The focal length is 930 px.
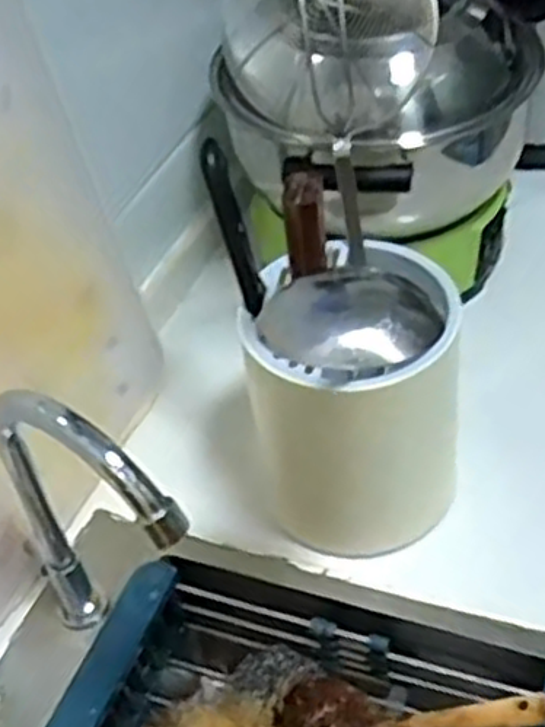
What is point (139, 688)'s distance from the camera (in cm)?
77.4

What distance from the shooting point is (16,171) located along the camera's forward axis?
2.348 feet

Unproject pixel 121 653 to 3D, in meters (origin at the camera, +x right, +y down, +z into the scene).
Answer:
(-0.117, 0.231, 0.745)

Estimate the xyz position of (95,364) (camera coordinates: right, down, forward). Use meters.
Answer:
(-0.151, 0.003, 0.831)

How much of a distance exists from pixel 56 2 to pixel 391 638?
69.4 centimetres

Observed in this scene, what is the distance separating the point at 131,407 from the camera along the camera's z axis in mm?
880

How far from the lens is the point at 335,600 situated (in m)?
0.748

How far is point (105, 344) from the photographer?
2.767 ft

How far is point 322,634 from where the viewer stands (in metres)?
0.747

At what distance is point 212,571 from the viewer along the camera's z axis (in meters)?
0.778

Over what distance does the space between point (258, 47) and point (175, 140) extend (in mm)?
393

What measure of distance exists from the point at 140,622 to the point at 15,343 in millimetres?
244

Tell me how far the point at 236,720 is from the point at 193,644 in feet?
0.545

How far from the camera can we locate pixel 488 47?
89.5 centimetres

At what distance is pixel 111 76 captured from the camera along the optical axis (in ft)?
3.315

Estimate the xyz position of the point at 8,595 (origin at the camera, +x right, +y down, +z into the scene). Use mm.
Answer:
(-209, 187, 762)

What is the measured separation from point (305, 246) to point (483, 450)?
44.6cm
